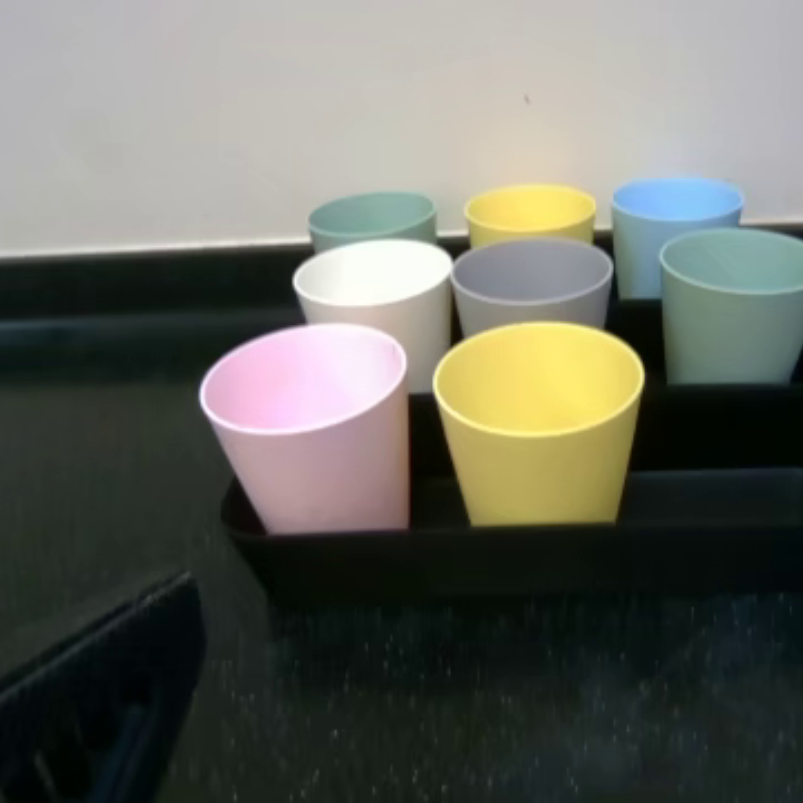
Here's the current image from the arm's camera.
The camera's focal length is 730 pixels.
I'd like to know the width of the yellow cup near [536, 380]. 6.5 cm
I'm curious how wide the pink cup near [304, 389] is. 6.5 cm
